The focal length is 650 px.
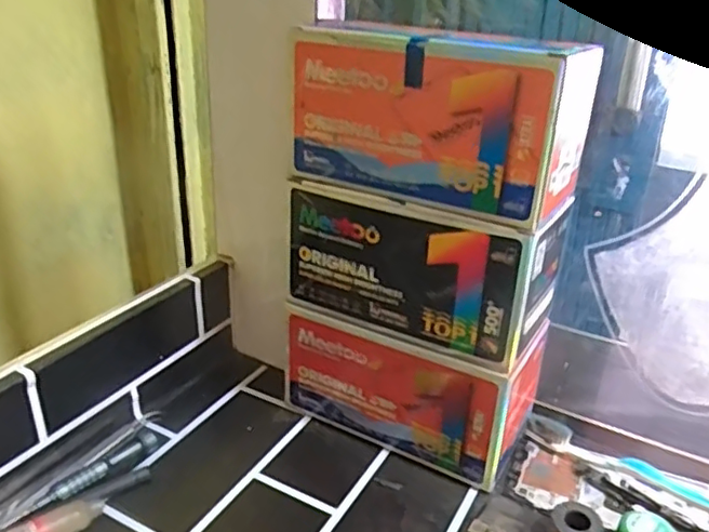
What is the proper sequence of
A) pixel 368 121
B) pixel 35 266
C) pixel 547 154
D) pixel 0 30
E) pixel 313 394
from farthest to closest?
pixel 35 266 → pixel 0 30 → pixel 313 394 → pixel 368 121 → pixel 547 154

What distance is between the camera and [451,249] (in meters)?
0.40

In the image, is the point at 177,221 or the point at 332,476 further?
the point at 177,221

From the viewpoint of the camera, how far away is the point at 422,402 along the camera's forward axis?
45.8 cm

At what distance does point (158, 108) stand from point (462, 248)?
0.58 meters

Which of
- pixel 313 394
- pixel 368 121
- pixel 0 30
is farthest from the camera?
pixel 0 30

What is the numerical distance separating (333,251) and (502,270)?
0.12 metres

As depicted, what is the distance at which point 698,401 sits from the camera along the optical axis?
45.9 centimetres

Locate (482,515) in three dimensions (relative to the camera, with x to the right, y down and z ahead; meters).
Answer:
(0.085, 0.166, 0.431)

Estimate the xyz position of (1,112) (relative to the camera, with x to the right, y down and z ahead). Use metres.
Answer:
(-0.424, -0.184, 0.779)

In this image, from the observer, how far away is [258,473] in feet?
1.51

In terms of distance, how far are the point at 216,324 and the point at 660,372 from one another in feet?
1.16

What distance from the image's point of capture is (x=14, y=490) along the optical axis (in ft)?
1.40

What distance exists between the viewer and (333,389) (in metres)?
0.50

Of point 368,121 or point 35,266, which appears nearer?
point 368,121

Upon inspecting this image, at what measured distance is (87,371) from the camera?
19.47 inches

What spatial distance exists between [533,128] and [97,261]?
0.78 meters

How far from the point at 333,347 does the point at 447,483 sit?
12.7cm

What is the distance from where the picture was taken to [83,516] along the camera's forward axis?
1.340 feet

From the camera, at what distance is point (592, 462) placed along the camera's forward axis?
467 mm

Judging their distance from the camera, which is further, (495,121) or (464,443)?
(464,443)

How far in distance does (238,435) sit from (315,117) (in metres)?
0.25

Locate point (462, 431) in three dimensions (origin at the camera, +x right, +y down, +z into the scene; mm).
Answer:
(74, 114, 445)
